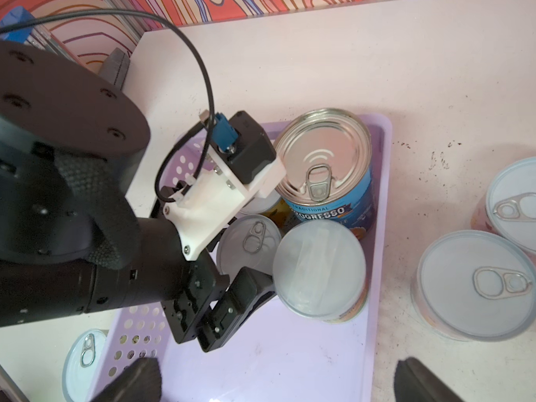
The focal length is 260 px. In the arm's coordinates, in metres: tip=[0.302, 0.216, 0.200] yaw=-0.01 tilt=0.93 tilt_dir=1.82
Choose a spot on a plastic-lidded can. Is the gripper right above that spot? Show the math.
Plastic-lidded can: at (319, 268)
Where the gripper would land: (346, 359)
Error right in the picture ≈ -0.006 m
Error up in the picture ≈ 0.064 m
Picture right, in the arm's axes = (cos(yaw), sin(yaw)) = (cos(-0.01), sin(-0.01)) = (1.000, -0.010)
Picture up, in the arm's axes = (-sin(yaw), cos(yaw)) = (0.010, 1.000)
Move = error right × picture right + error up × picture up = -0.006 × (1.000, -0.010) + 0.064 × (0.010, 1.000) = (-0.005, 0.064) m
Target = tip + move = (0.302, 0.216) + (-0.005, 0.064) = (0.297, 0.280) m
Distance to move = √((-0.005)² + 0.064²) = 0.064 m
Lined up (within 0.02 m)? 0.064 ≥ 0.02, so no
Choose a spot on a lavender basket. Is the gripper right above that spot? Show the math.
Lavender basket: at (284, 376)
Where the gripper would land: (346, 359)
Error right in the picture ≈ -0.066 m
Error up in the picture ≈ -0.016 m
Picture right, in the arm's axes = (cos(yaw), sin(yaw)) = (cos(-0.01), sin(-0.01)) = (1.000, -0.010)
Picture up, in the arm's axes = (-sin(yaw), cos(yaw)) = (0.010, 1.000)
Move = error right × picture right + error up × picture up = -0.066 × (1.000, -0.010) + (-0.016) × (0.010, 1.000) = (-0.066, -0.015) m
Target = tip + move = (0.302, 0.216) + (-0.066, -0.015) = (0.236, 0.201) m
Distance to move = √((-0.066)² + (-0.015)²) = 0.068 m
Lined up (within 0.02 m)? 0.068 ≥ 0.02, so no
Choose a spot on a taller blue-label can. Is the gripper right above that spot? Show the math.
Taller blue-label can: at (329, 169)
Where the gripper would land: (346, 359)
Error right in the picture ≈ 0.012 m (measured in the arm's xy plane; from this camera angle, the point appears left of the landing spot)
Error up in the picture ≈ 0.132 m
Picture right, in the arm's axes = (cos(yaw), sin(yaw)) = (cos(-0.01), sin(-0.01)) = (1.000, -0.010)
Picture up, in the arm's axes = (-sin(yaw), cos(yaw)) = (0.010, 1.000)
Move = error right × picture right + error up × picture up = 0.012 × (1.000, -0.010) + 0.132 × (0.010, 1.000) = (0.013, 0.132) m
Target = tip + move = (0.302, 0.216) + (0.013, 0.132) = (0.315, 0.348) m
Distance to move = √(0.013² + 0.132²) = 0.133 m
Lined up (within 0.02 m)? 0.133 ≥ 0.02, so no
